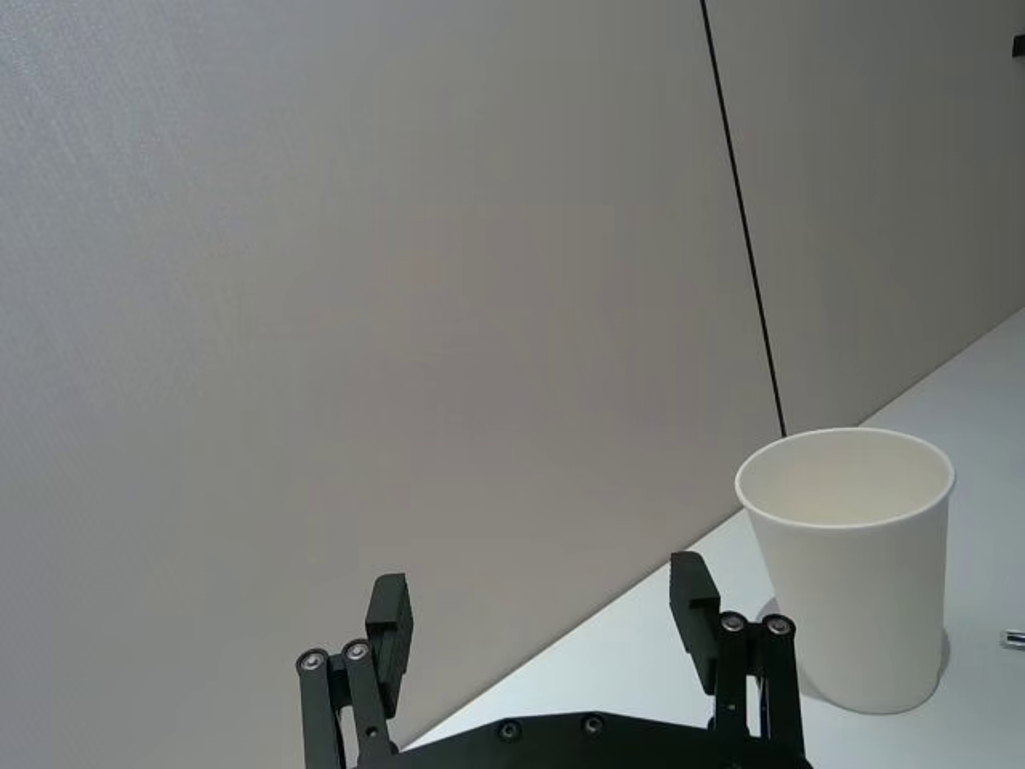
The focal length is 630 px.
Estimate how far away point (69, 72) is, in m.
0.24
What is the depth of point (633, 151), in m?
0.39
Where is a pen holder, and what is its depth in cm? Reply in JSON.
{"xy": [851, 585], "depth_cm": 25.4}
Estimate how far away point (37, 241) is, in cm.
24.6
